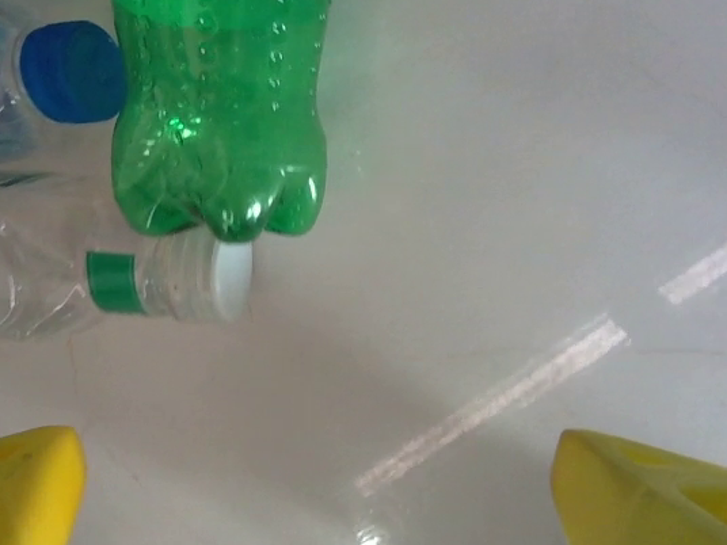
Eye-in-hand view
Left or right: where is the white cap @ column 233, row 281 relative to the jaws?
The white cap @ column 233, row 281? left.

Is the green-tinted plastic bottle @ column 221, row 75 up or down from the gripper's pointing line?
Move the gripper up.

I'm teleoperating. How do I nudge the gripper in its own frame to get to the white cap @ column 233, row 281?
It's 1.2 inches to the left, 0.8 inches down and 4.0 inches forward.

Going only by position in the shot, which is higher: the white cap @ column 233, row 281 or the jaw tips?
In the shot, the white cap @ column 233, row 281 appears higher than the jaw tips.

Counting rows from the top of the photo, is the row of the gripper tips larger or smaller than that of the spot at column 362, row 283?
The row number is larger for the gripper tips.

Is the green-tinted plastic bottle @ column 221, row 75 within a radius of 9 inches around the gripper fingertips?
yes

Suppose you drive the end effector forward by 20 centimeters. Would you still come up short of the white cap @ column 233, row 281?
no

